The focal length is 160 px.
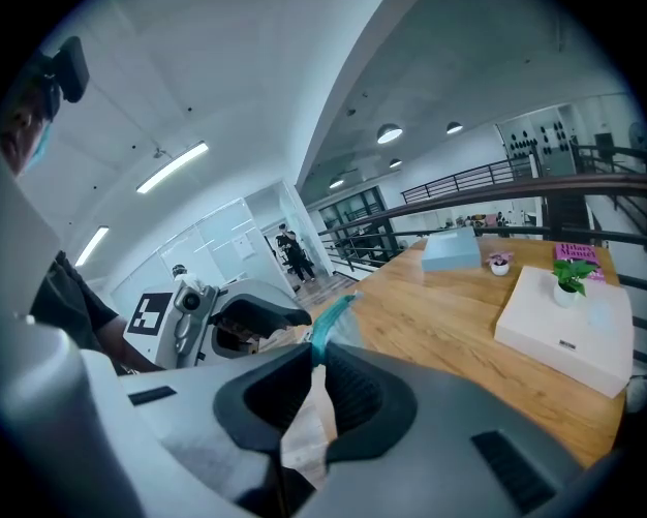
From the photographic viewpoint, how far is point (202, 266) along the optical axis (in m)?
2.63

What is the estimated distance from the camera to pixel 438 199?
2.720 feet

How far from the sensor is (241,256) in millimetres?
2860

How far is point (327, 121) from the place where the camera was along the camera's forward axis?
1.37m

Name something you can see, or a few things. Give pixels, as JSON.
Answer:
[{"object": "teal zip strip", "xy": [327, 313]}]

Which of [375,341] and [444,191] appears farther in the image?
[444,191]

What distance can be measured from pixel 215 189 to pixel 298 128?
1.99 m

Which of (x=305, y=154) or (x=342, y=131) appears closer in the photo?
(x=305, y=154)

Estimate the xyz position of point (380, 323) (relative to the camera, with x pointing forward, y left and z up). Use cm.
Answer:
(47.9, -19.1, -21.2)

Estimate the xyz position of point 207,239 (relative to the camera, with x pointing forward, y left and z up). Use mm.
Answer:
(2634, 2260, 402)

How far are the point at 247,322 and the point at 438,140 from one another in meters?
6.83

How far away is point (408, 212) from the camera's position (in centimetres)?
111.0

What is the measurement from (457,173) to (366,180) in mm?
3340

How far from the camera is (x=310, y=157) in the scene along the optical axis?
213.1cm

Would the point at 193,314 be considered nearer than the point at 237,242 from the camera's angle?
Yes

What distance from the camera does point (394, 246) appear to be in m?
1.49

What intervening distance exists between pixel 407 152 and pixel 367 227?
3531 millimetres

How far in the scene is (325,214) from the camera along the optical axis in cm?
631.7
